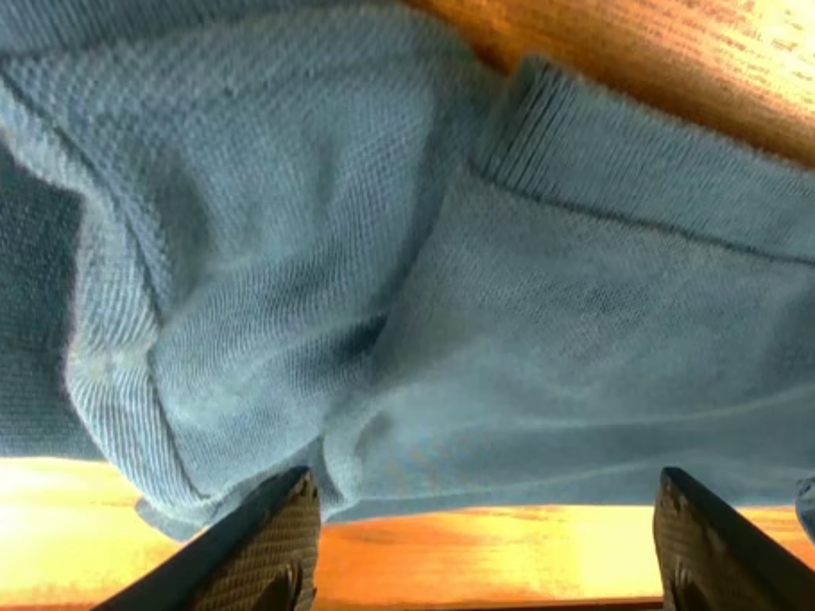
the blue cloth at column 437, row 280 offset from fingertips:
left by 0.5 in / up by 0.5 in / forward by 2.2 in
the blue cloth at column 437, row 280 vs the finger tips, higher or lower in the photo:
higher
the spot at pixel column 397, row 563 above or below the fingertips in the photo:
below
